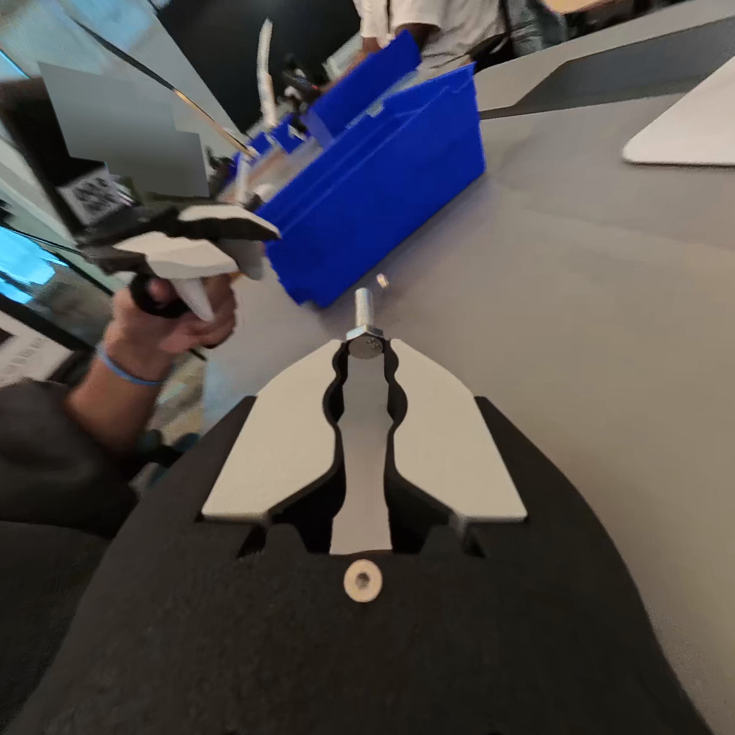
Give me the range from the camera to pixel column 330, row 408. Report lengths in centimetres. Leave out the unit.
9.3
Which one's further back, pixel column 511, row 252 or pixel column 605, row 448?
pixel column 511, row 252
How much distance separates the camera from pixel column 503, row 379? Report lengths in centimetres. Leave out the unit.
20.2
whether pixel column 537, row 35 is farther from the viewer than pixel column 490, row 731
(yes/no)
Yes.
